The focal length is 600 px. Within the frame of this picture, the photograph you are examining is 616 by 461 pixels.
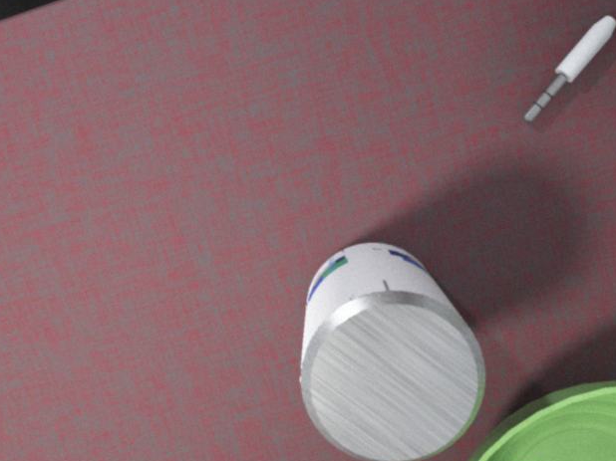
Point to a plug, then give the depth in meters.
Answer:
(573,64), 0.309 meters

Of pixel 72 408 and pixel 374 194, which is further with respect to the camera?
pixel 72 408

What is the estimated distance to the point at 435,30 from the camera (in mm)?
318

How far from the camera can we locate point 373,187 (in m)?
0.333

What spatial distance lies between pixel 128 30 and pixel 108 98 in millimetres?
38

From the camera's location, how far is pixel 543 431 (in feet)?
1.143

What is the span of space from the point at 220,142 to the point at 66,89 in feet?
0.293

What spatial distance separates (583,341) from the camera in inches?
13.56

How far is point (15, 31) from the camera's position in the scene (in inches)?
12.72

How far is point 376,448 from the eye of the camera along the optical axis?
24.0 centimetres

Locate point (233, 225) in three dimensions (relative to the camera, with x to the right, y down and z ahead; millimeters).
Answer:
(-42, -3, 338)

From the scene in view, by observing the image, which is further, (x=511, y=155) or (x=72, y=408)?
(x=72, y=408)

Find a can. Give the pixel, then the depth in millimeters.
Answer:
[387, 358], 234 millimeters

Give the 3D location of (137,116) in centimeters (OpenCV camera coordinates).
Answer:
(-9.4, -6.3, 32.9)

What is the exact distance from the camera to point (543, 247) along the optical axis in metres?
0.336

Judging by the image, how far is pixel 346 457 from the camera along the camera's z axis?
0.360 meters

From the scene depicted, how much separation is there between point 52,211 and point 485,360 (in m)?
0.264

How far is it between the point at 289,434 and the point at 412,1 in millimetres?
257
